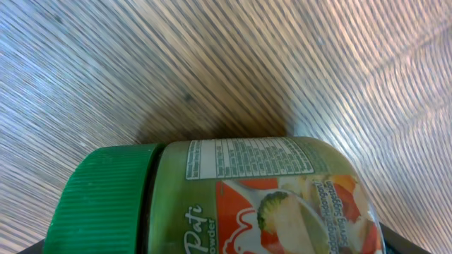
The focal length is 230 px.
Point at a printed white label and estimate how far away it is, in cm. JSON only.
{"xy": [231, 158], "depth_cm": 7.3}
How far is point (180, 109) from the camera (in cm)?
9.9
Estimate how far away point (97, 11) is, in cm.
7.9
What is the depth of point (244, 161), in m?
0.072
